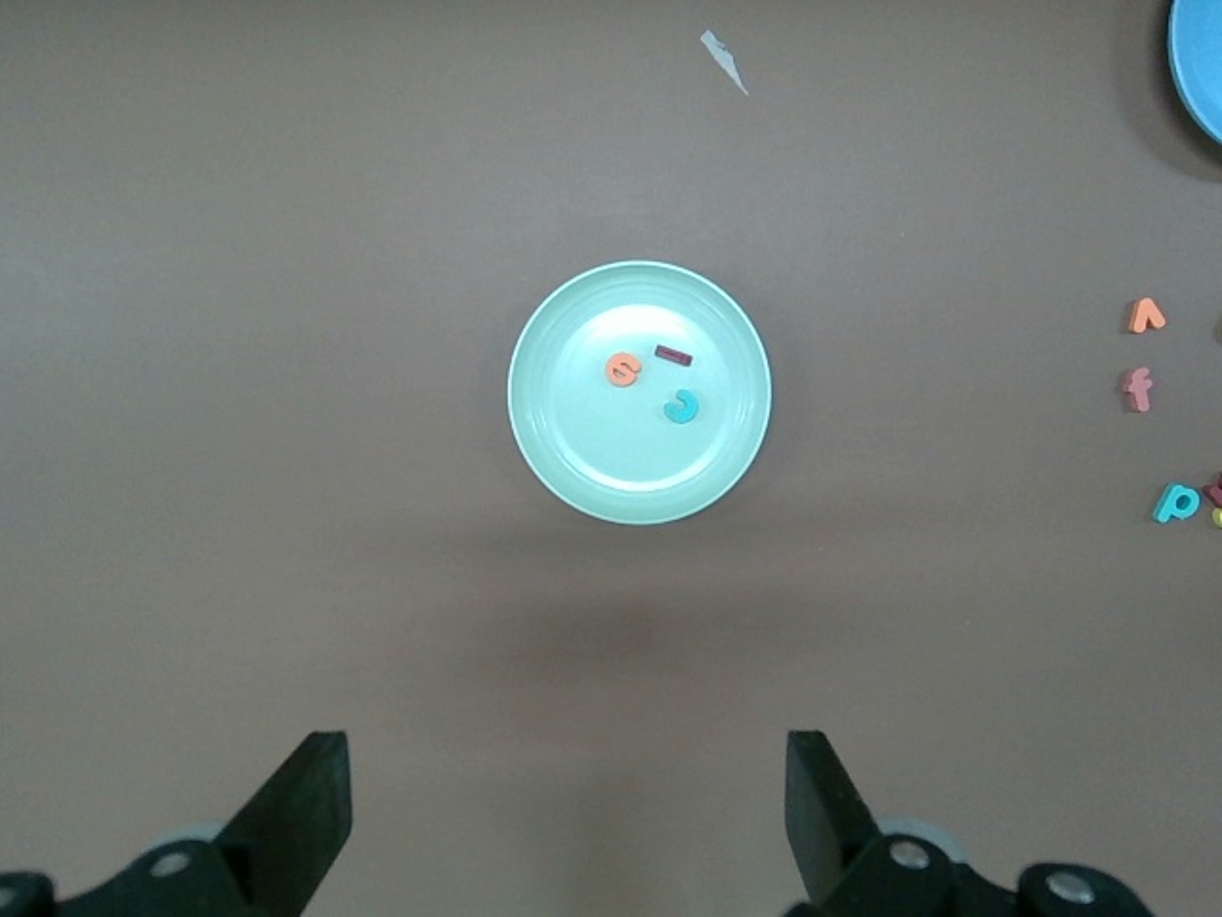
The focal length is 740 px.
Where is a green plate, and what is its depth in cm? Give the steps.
Position in the image: (638, 447)
Endpoints: (508, 393), (770, 393)
Size in the image = 770 - 508 = 262 px
Actual size: about 19.7 cm
Distance from the camera = focal length * actual size / size in the image = 740 * 19.7 / 262 = 55.6 cm
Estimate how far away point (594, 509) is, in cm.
57.4
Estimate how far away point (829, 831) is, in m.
0.117
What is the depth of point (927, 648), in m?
0.598
